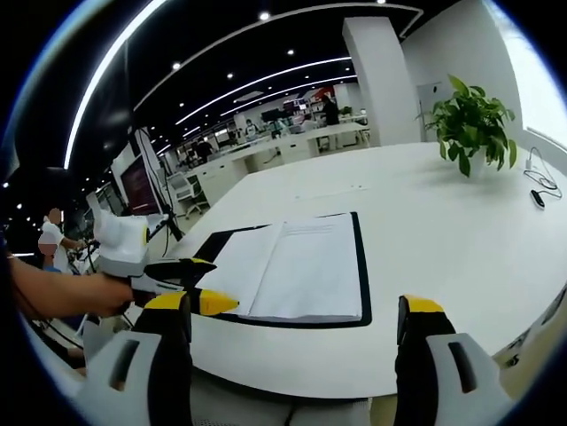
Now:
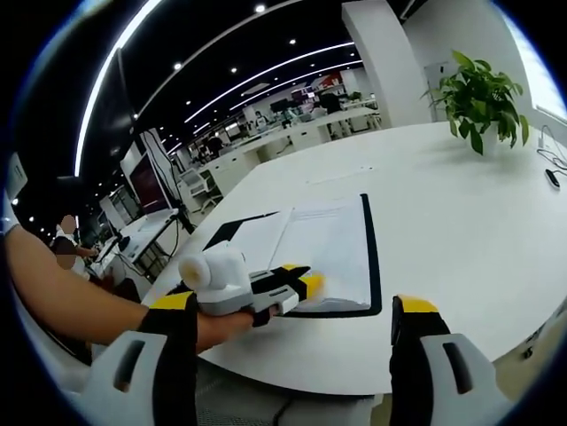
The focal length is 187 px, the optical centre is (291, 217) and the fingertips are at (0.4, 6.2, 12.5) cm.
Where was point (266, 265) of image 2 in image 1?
[258, 278]
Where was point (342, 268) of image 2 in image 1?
[334, 283]
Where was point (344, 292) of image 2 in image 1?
[337, 305]
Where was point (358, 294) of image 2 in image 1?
[350, 306]
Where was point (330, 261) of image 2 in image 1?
[322, 276]
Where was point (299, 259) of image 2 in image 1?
[292, 273]
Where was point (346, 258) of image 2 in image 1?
[338, 274]
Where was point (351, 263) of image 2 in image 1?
[342, 278]
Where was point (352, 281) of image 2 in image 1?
[343, 295]
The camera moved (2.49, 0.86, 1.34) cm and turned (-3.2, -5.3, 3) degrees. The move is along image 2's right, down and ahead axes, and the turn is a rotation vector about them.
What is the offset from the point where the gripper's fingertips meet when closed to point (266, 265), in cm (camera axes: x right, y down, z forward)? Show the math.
Same point in image 1: (258, 278)
Lens distortion: small
Corrected for the turn = (258, 278) rotated by (3.2, 5.3, -3) degrees = (279, 267)
Shift in x = 279 - 266 = 13 px
Pixels from centre = 279 - 291 = -12 px
Depth = (focal length * move right - pixels from centre * move ahead) / shift = (187 * 2.49 - (-12) * 1.34) / 13 = (465.63 - (-16.08)) / 13 = 481.71 / 13 = 37.1 cm
Right of the camera ~ -5.1 cm
Down from the camera ~ 9.8 cm
Offset = (right, down, depth) - fingertips = (-5.1, 9.8, 37.1) - (0.4, 6.2, 12.5) = (-5.5, 3.6, 24.6) cm
Between the fingers? no
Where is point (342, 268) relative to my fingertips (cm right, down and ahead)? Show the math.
Same point in image 1: (334, 283)
Lens distortion: small
Corrected for the turn = (334, 283) rotated by (3.2, 5.3, -3) degrees = (355, 270)
Shift in x = 355 - 342 = 13 px
Pixels from centre = 355 - 291 = 64 px
Depth = (focal length * move right - pixels from centre * move ahead) / shift = (187 * 2.49 - 64 * 1.34) / 13 = (465.63 - 85.76) / 13 = 379.87 / 13 = 29.2 cm
Right of the camera ~ 8.4 cm
Down from the camera ~ 8.3 cm
Offset = (right, down, depth) - fingertips = (8.4, 8.3, 29.2) - (0.4, 6.2, 12.5) = (8.0, 2.1, 16.7) cm
Between the fingers? no
